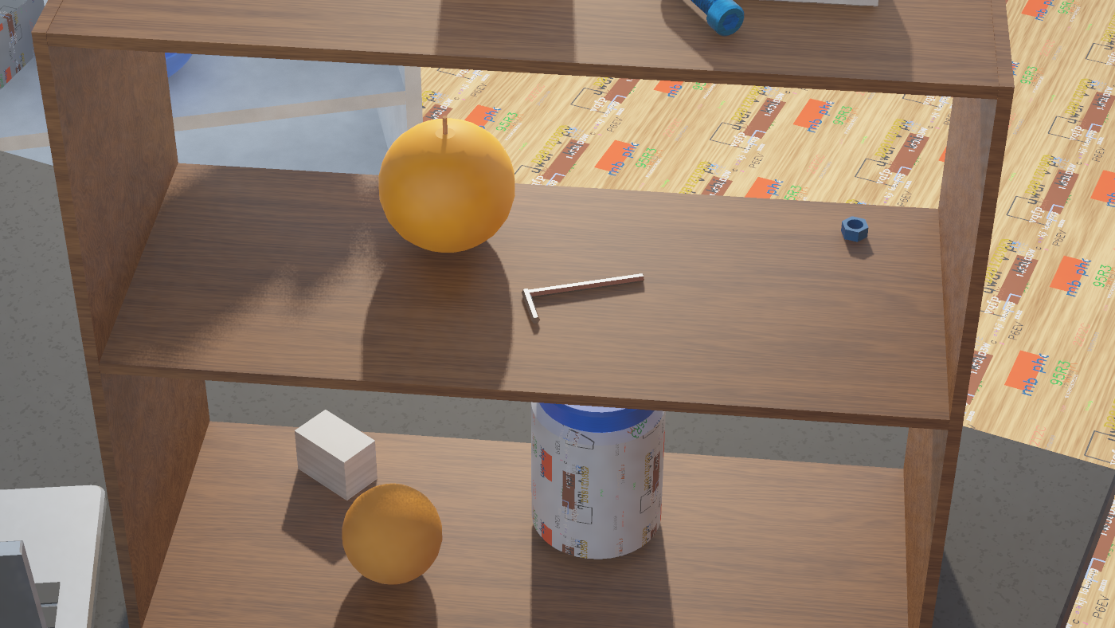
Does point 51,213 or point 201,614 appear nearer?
point 201,614

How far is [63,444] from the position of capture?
1399 mm

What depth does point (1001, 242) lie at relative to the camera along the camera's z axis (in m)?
3.022

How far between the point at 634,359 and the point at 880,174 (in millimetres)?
2044

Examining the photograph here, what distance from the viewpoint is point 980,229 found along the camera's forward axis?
1043mm

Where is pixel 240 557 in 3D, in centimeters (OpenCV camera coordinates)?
(-18.2, 14.0, 131.4)

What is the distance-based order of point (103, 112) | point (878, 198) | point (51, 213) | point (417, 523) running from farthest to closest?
point (878, 198) > point (51, 213) > point (417, 523) > point (103, 112)

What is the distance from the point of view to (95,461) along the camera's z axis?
1.387 metres

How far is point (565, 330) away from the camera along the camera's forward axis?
117.0 centimetres

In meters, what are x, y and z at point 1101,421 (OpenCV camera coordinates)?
(0.655, 0.129, 2.745)

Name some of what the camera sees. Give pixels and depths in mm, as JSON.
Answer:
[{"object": "hex key", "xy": [573, 288], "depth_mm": 1193}, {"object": "ball", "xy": [392, 534], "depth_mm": 1261}]

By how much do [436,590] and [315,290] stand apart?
205 mm

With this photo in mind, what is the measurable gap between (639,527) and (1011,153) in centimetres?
200.1

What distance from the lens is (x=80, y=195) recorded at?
43.17 inches

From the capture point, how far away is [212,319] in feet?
3.859

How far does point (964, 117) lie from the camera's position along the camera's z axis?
1142mm

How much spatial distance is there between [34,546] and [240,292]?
0.231 m

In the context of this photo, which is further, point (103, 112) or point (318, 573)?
point (318, 573)
